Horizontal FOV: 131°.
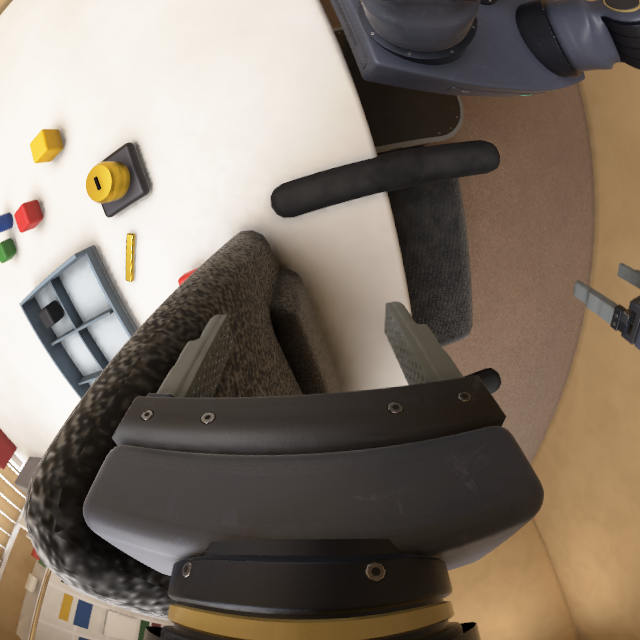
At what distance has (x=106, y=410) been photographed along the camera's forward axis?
8.7cm

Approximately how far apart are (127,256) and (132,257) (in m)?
0.01

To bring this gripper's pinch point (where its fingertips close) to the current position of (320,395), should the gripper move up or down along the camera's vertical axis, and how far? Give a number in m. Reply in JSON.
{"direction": "down", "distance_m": 0.019}

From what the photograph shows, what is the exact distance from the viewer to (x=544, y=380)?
1684mm

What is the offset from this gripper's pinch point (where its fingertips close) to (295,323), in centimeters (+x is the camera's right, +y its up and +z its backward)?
(-2.1, -0.2, -16.0)

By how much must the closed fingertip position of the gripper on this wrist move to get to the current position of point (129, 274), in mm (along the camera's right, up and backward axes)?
(-332, 83, -252)

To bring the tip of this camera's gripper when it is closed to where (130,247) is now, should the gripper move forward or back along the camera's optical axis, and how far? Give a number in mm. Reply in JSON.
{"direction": "forward", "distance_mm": 230}

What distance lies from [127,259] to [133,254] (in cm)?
1.5

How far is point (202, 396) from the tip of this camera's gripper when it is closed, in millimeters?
75

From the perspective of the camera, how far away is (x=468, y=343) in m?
1.45

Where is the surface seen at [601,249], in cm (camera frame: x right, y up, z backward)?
(178.4, 44.7, -109.4)

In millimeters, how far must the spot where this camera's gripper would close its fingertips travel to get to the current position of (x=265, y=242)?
277

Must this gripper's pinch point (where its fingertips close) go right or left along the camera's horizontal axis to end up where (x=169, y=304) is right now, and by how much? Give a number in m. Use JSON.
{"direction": "left", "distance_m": 0.097}

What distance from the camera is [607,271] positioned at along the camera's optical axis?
1.09 m

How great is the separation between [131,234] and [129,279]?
84mm

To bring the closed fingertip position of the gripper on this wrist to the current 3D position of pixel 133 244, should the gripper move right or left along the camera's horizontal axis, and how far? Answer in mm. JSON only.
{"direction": "left", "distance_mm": 311}

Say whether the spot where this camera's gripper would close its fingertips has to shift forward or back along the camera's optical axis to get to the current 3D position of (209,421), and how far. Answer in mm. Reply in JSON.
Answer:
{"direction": "back", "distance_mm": 96}

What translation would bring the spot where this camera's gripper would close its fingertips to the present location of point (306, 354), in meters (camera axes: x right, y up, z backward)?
(-0.009, -0.041, -0.178)

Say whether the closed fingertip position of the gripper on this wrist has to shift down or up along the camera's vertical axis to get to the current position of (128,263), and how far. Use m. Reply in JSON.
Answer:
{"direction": "up", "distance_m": 0.101}

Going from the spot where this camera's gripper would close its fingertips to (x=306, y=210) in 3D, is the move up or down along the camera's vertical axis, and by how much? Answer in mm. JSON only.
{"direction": "up", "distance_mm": 162}
